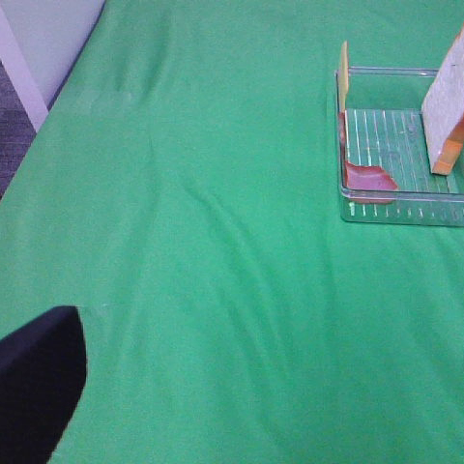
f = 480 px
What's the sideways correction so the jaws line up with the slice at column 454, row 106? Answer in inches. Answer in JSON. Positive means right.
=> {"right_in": 7.0}
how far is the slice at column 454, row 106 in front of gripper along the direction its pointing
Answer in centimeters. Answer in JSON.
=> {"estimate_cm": 36.1}
